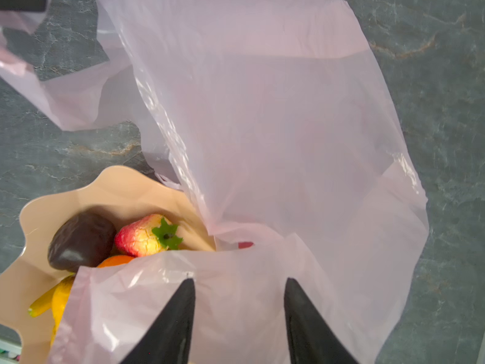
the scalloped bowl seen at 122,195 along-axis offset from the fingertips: 14.6 cm.
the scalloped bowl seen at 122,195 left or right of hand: Left.
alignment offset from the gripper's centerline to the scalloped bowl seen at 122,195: Left 13.7 cm, down 4.1 cm.
